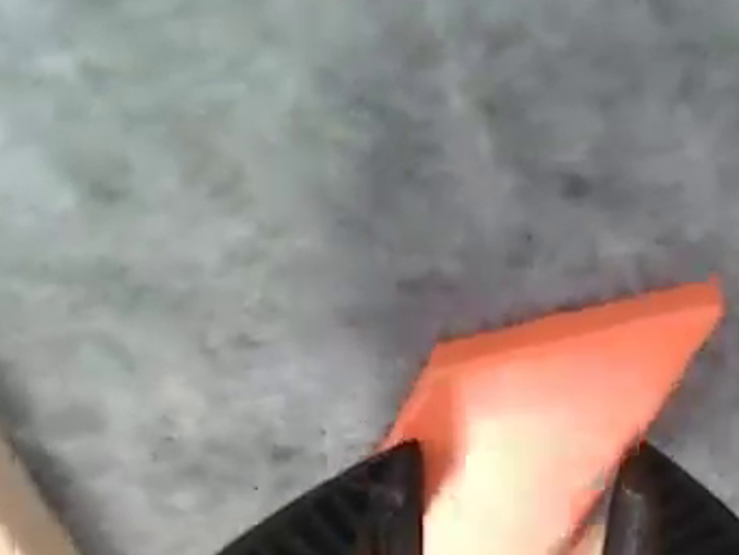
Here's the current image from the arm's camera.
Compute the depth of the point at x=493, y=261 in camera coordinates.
Approx. 11.3 centimetres
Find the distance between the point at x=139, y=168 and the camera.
Approx. 11.4 centimetres
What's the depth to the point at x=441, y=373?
Approx. 11.7 centimetres
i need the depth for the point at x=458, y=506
Approx. 12.3 centimetres
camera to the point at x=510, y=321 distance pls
Approx. 11.7 centimetres
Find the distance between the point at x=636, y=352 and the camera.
Approx. 11.2 centimetres
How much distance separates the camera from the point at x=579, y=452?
Approx. 11.6 centimetres
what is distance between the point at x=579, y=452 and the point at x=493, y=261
Approx. 2.6 centimetres
